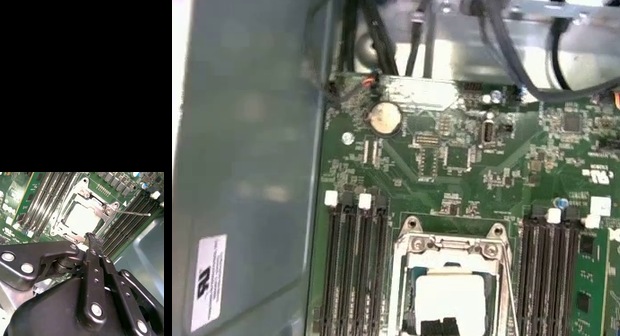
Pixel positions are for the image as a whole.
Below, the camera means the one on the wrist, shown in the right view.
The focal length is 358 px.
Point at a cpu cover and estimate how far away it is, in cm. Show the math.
Position in the image: (449, 241)
Edges: (388, 286), (512, 297)
Apparent size = sqrt((512 - 388)**2 + (297 - 286)**2) = 124 px
Physical size ~ 8.0 cm
Distance from the camera = focal length * physical size / apparent size = 358 * 8.0 / 124 = 23.1 cm
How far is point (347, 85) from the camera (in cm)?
23.3
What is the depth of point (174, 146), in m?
0.082
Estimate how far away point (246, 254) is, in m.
0.145
